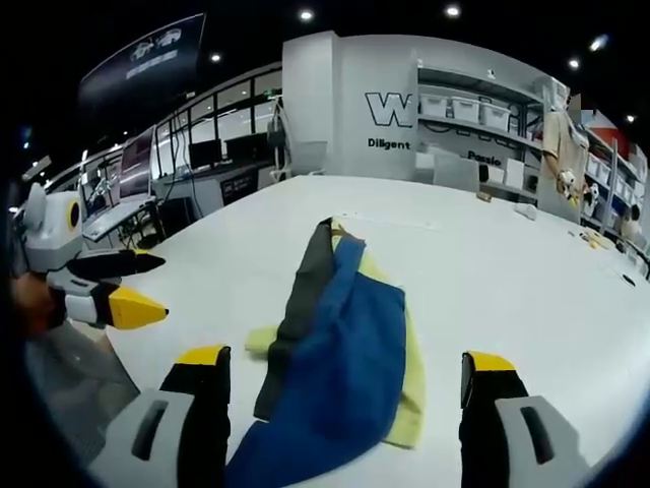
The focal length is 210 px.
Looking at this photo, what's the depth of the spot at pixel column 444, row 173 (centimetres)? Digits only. 162.6
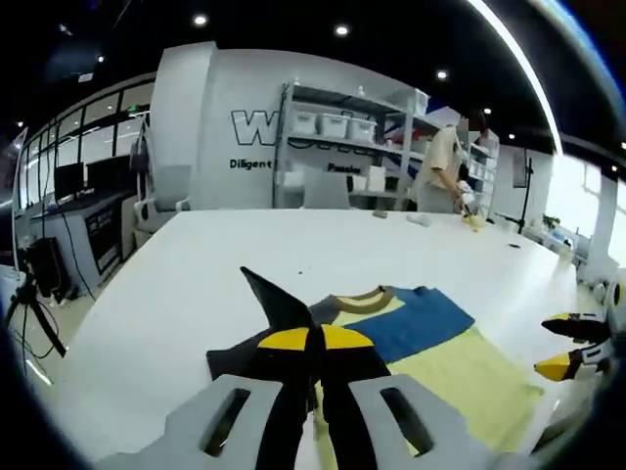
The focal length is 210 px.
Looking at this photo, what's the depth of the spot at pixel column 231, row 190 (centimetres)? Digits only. 236.0
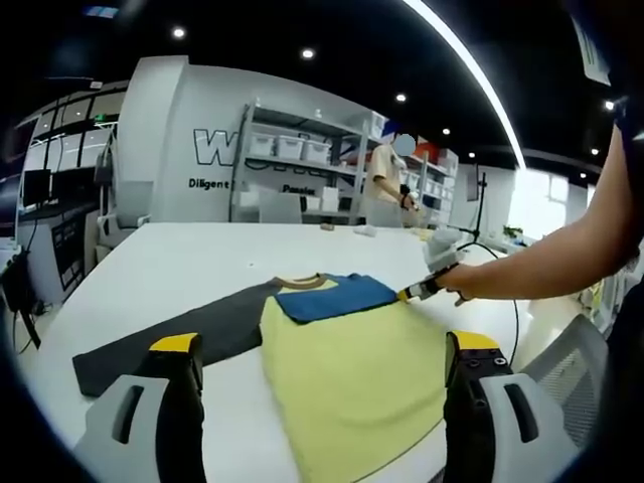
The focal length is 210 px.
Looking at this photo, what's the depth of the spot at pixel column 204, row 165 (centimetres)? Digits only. 217.5
